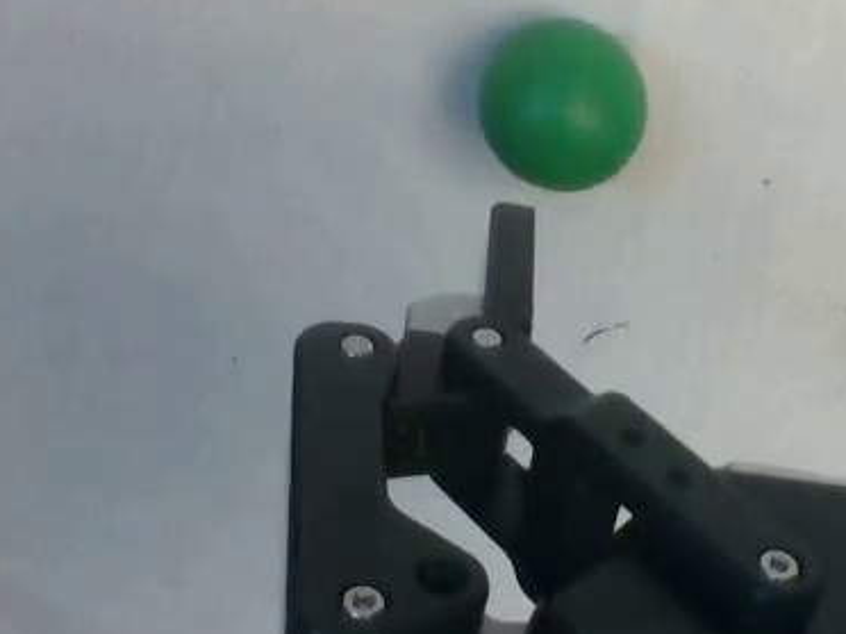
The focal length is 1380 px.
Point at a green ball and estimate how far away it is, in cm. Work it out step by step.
Location: (560, 105)
Endpoints: (562, 21), (562, 189)
Apparent size = 189 − 21 = 168 px
True size ≈ 4.2 cm
Distance from the camera = focal length × true size / apparent size = 1380 × 4.2 / 168 = 34.5 cm
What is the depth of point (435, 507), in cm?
50.2
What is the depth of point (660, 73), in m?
0.388
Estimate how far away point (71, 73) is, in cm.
39.0
